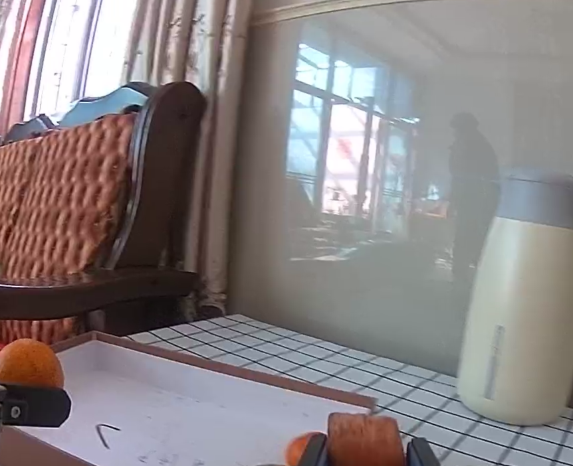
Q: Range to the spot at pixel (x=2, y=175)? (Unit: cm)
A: Approximately 130.9 centimeters.
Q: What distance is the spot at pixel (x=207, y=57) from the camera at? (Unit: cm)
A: Approximately 91.6 centimeters.
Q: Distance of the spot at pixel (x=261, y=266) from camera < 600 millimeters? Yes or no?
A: No.
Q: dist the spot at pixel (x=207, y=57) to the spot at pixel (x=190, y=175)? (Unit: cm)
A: Approximately 22.9 centimeters.
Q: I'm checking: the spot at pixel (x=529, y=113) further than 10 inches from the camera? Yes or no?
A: Yes.
